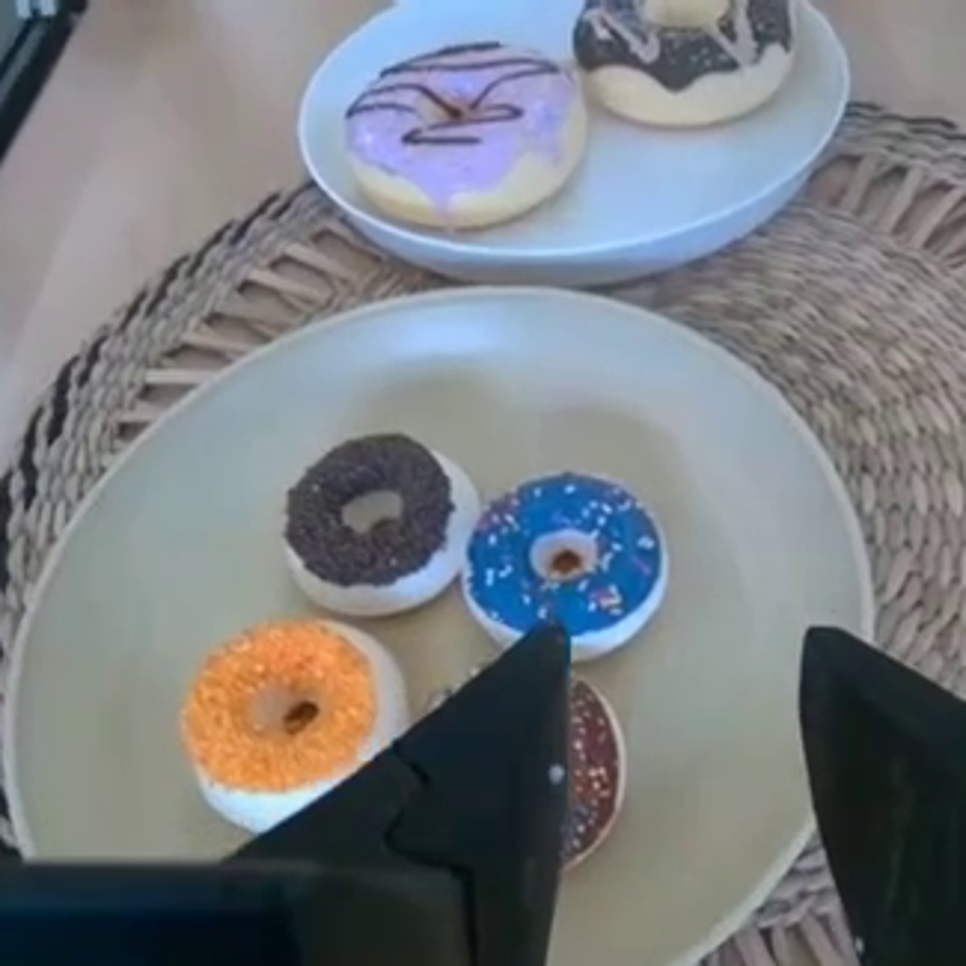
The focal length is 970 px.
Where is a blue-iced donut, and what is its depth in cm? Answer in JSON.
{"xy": [566, 545], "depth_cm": 23.0}
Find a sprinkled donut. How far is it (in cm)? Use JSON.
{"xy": [292, 714], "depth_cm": 22.0}
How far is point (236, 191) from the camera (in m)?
0.377
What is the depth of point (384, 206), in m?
0.323
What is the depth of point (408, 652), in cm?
23.5
